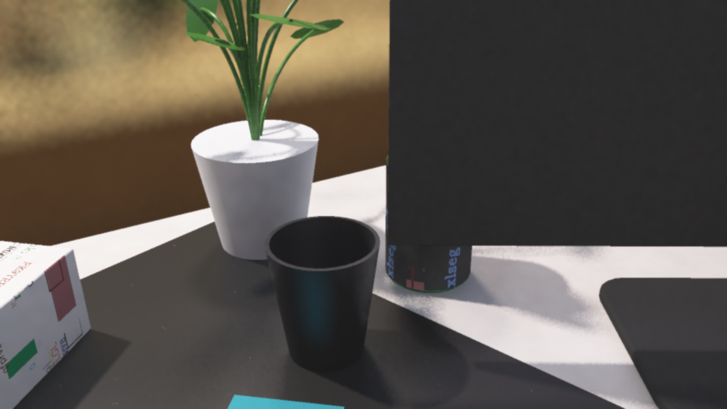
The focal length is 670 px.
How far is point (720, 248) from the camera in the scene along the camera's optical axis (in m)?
0.619

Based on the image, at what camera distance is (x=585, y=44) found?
38.9cm

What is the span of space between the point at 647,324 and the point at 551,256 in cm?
12.5

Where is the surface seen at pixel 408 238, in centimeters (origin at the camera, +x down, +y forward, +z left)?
(2.3, 44.6, -3.0)

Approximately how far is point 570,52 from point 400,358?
237 mm

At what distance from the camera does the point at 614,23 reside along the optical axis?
0.383m

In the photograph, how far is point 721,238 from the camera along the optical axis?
44.1cm

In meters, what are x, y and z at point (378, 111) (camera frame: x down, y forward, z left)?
(-0.151, 1.086, -0.024)

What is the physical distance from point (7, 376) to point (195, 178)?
553mm

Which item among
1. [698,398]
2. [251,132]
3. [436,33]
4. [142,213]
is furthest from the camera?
[142,213]

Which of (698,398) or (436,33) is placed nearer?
(436,33)

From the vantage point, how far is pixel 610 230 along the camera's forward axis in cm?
44.0

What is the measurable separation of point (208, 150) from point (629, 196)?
0.340 m

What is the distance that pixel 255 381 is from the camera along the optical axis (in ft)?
1.494

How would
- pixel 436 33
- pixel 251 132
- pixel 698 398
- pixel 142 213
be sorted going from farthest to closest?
pixel 142 213
pixel 251 132
pixel 698 398
pixel 436 33

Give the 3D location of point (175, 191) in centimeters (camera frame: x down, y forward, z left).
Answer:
(-1.9, 95.0, 26.8)

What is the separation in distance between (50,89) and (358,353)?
0.568m

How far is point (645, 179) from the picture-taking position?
42.4 cm

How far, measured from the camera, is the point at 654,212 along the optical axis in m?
0.434

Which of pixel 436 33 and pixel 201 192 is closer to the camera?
pixel 436 33

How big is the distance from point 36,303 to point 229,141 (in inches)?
8.48

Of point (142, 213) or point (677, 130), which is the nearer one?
point (677, 130)

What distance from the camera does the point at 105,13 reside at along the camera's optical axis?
817mm
